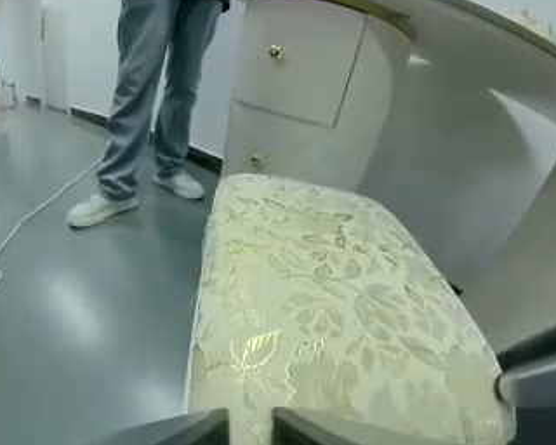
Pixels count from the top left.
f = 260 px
Please tell me whether pixel [219, 79] or pixel [37, 105] is farther from the camera.
That's pixel [37, 105].
Which of pixel [119, 212] and pixel [92, 77] is the camera farther from?
Pixel [92, 77], it's more distant.
How far away does pixel [160, 398] sit from the point where this was shot?
Somewhere near 44.9 cm.
How far would I have to move to get from pixel [219, 79] to pixel [160, 398] in a straight line?
It's about 132.0 cm.
